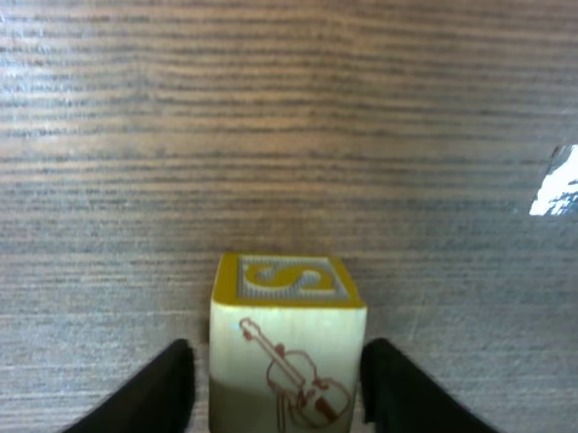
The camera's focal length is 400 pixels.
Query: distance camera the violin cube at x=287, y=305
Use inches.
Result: around 3.1 inches
